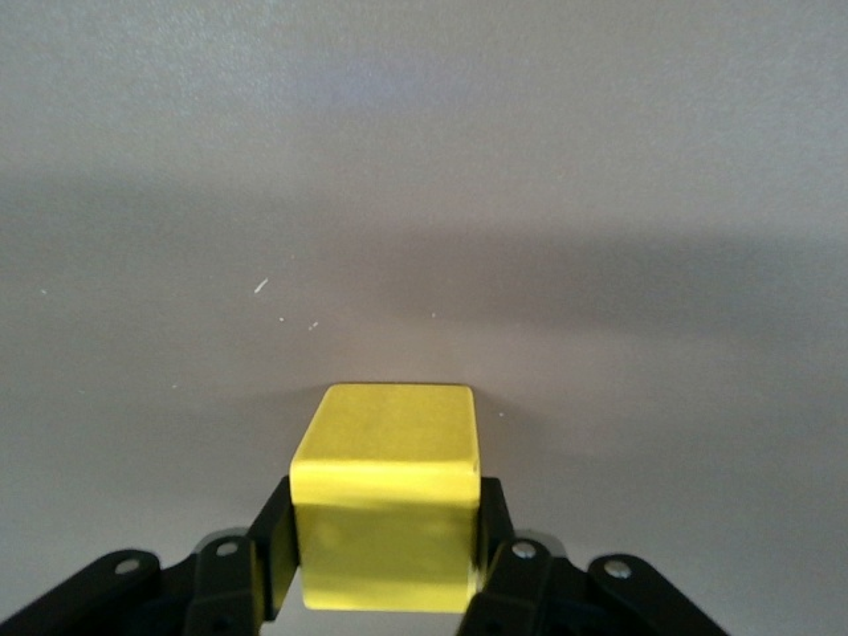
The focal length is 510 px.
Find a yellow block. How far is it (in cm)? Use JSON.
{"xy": [384, 514], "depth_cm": 13.2}
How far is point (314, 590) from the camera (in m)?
0.140
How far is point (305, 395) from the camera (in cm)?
18.0
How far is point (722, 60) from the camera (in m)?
0.142
